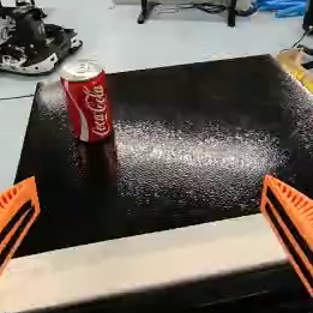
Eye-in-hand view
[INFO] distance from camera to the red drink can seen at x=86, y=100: 36.8 cm.
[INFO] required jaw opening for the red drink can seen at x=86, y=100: 5.5 cm.
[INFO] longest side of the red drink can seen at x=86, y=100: 10.9 cm.
